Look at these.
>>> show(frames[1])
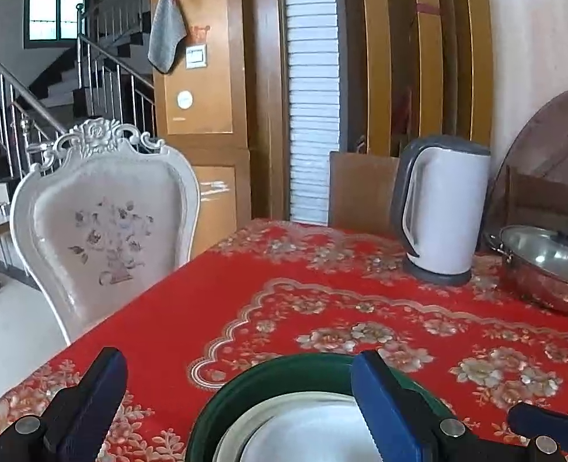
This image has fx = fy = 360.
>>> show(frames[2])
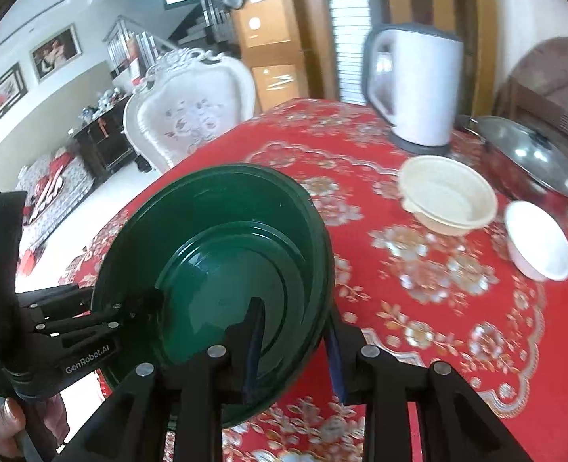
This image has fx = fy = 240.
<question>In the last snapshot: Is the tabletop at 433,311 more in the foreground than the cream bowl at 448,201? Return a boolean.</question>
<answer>true</answer>
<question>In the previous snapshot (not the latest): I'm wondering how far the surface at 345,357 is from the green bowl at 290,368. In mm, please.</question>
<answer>42</answer>
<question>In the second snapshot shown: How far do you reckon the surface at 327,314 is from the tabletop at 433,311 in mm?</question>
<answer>179</answer>
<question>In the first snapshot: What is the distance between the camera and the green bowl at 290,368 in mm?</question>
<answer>223</answer>
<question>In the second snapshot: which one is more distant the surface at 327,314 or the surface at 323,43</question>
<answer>surface at 323,43</answer>
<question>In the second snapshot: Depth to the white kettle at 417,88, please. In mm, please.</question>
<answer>320</answer>
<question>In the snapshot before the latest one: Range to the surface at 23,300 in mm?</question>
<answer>1772</answer>
